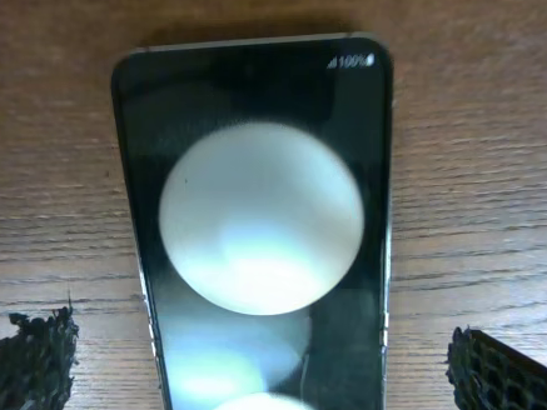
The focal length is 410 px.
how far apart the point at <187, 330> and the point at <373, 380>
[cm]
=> 6.1
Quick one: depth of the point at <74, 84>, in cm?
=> 10.9
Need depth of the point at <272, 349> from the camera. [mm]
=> 126
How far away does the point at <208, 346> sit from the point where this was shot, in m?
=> 0.127
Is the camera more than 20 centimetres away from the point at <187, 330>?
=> no
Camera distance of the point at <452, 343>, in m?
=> 0.127
